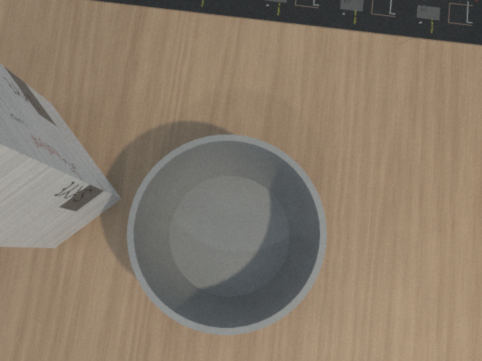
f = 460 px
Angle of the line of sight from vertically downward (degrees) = 9
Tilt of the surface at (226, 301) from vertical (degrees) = 28
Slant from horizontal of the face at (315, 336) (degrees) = 0
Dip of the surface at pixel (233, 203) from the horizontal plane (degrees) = 0
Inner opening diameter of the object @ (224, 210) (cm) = 10
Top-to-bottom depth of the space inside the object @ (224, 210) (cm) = 5
